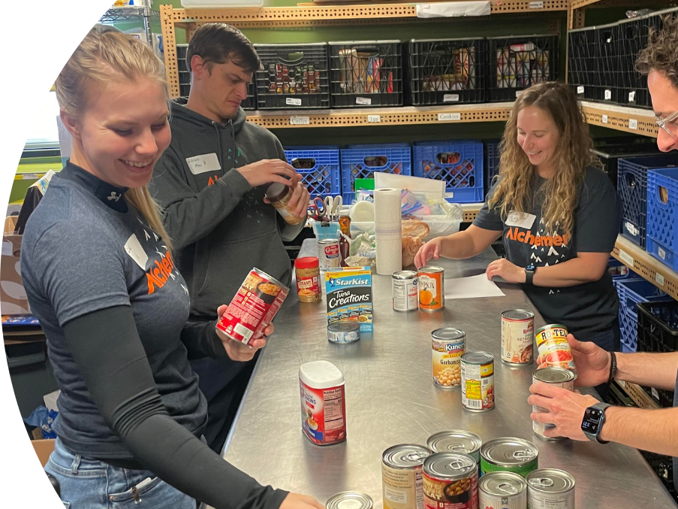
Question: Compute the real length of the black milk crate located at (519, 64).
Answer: 33.5 cm

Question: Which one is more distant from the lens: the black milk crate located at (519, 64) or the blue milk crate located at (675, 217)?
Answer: the black milk crate

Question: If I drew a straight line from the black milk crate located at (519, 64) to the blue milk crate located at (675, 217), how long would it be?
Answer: 133.1 cm

